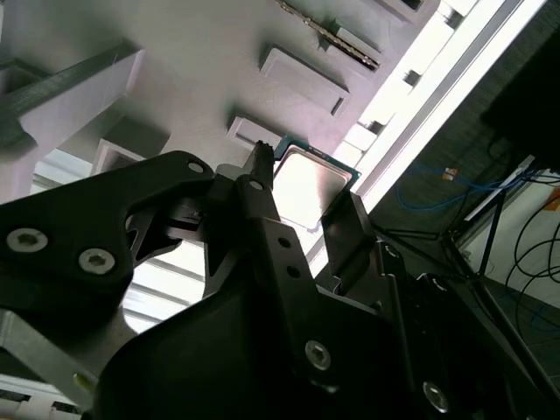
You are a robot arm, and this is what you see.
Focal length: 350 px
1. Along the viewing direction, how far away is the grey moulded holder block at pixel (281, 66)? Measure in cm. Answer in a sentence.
From the viewpoint of this photo, the grey moulded holder block at pixel (281, 66) is 20.9 centimeters away.
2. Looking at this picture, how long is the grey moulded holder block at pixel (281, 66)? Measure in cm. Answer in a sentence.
Measured end to end, the grey moulded holder block at pixel (281, 66) is approximately 5.8 centimeters.
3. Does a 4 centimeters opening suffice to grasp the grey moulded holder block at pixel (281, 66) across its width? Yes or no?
Yes.
